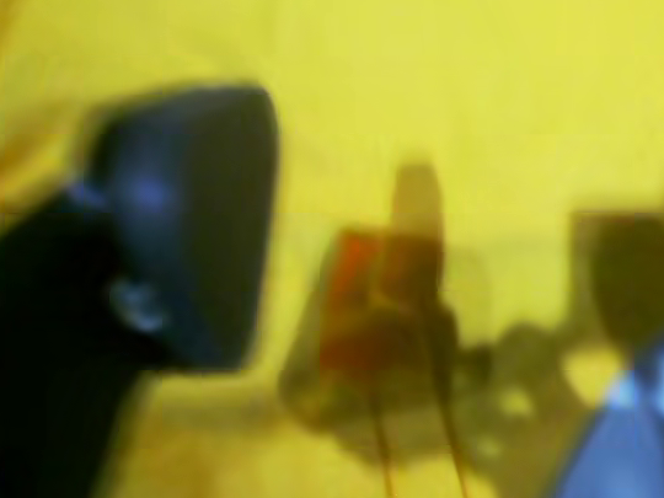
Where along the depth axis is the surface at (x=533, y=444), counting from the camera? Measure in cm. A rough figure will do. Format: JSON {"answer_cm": 21}
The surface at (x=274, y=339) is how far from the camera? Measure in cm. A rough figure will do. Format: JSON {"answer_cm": 25}
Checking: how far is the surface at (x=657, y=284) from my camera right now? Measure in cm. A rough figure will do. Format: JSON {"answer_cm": 18}
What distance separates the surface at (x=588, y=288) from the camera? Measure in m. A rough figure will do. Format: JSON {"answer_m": 0.19}
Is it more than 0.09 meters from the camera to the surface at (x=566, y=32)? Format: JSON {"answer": true}
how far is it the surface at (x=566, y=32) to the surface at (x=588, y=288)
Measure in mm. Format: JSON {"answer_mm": 76}
